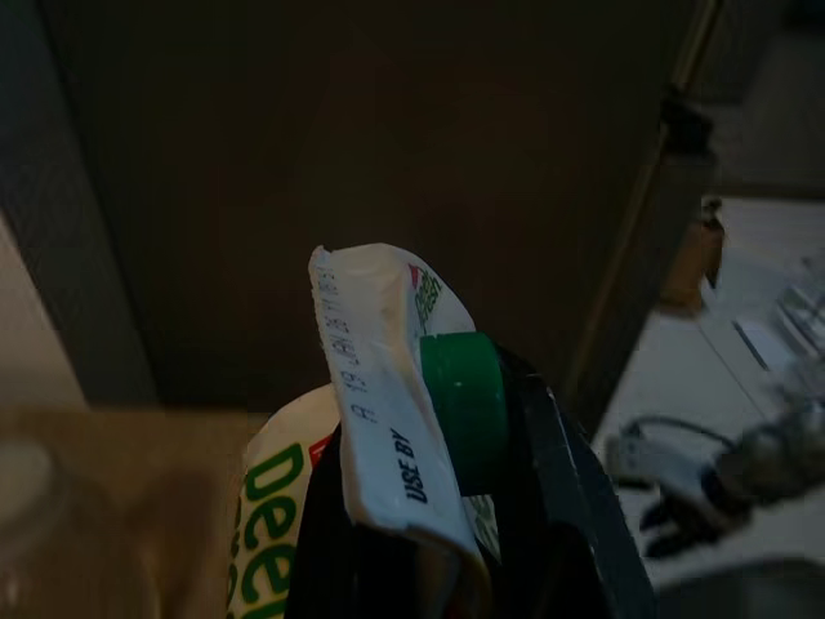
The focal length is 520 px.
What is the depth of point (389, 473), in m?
0.061
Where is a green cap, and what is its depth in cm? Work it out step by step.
Position in the image: (459, 361)
Endpoints: (454, 335), (487, 492)
Size in the image = sqrt((487 - 454)^2 + (492 - 335)^2) = 160 px
True size ≈ 2.5 cm
Distance = focal length * true size / size in the image = 520 * 2.5 / 160 = 8.1 cm
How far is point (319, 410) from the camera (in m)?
0.109
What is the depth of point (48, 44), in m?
0.418
